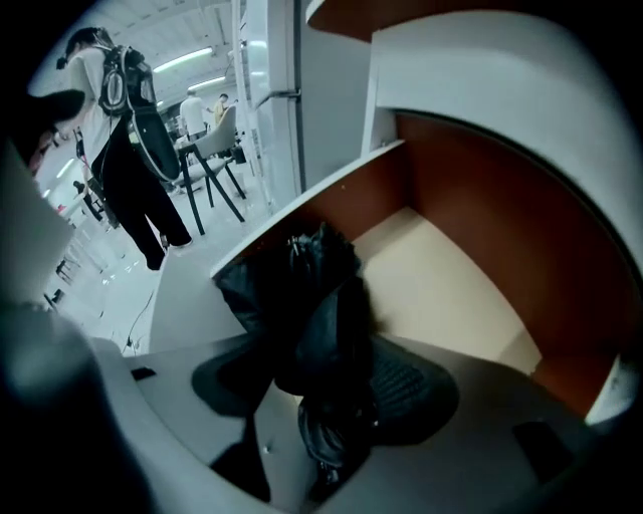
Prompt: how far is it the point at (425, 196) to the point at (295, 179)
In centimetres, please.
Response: About 27.4 cm

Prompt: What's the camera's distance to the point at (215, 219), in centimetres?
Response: About 118.2 cm

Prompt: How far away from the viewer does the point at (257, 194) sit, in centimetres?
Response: About 138.5 cm

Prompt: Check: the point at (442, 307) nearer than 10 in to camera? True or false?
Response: True

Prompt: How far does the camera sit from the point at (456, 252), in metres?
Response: About 0.152 m

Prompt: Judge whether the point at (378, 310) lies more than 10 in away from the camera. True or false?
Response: False

